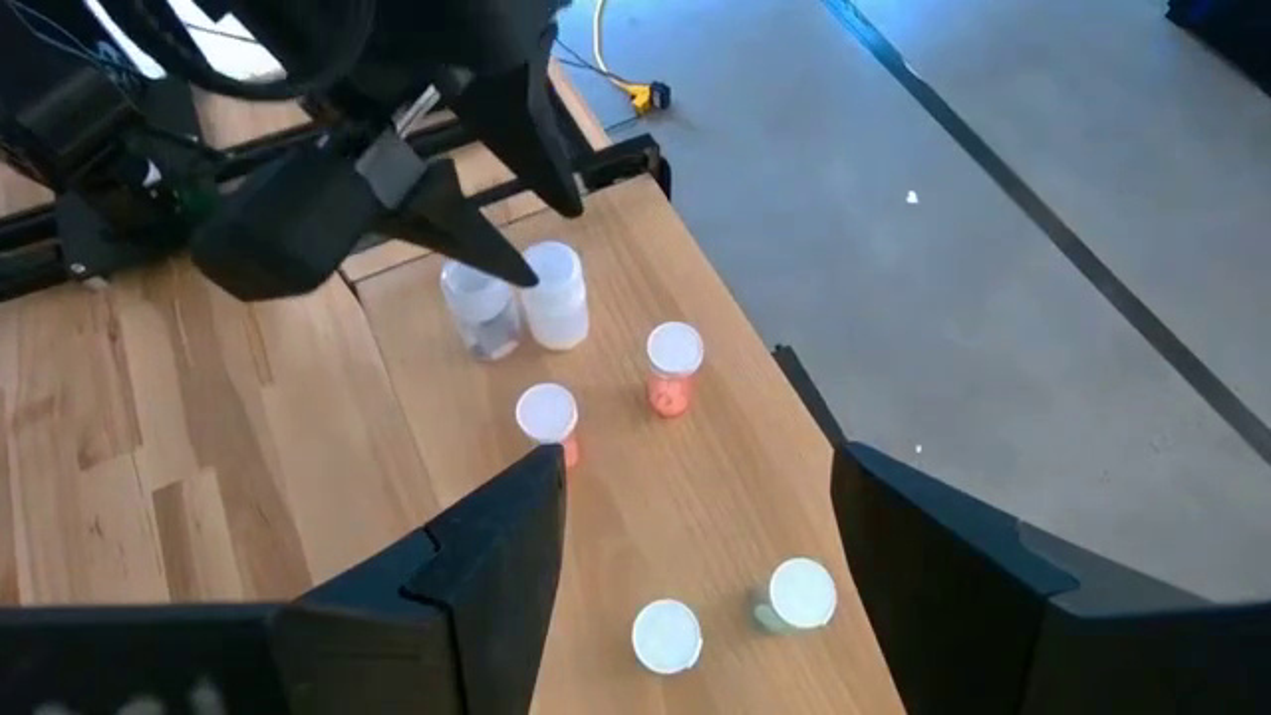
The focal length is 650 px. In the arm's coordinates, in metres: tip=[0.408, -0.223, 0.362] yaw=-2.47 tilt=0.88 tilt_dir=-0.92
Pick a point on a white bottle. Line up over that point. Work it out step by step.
White bottle: pixel (553, 300)
Spot straight below the gripper: (668, 610)
Gap right in the image: about -0.057 m
Gap up in the image: about 0.152 m
Image right, in the arm's axes = (cos(yaw), sin(yaw)) = (cos(-2.47), sin(-2.47)) = (-0.783, -0.622)
Image up, in the arm's axes = (-sin(yaw), cos(yaw)) = (0.622, -0.783)
Move = gap right * image right + gap up * image up = -0.057 * (-0.783, -0.622) + 0.152 * (0.622, -0.783) = (0.139, -0.084) m
Goal = tip + move = (0.408, -0.223) + (0.139, -0.084) = (0.547, -0.307) m
Length of the move = sqrt(0.139^2 + (-0.084)^2) = 0.162 m
Lined up already (within 0.02 m)? 0.162 >= 0.02, so no
